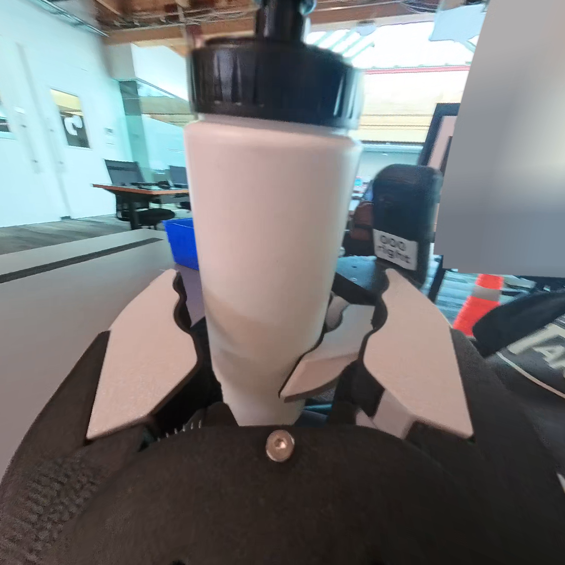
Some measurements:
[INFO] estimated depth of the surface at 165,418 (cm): 6
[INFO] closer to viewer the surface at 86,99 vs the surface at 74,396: surface at 74,396
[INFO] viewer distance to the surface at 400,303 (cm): 9
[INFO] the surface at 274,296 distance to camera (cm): 10
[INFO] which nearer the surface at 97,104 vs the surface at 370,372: surface at 370,372
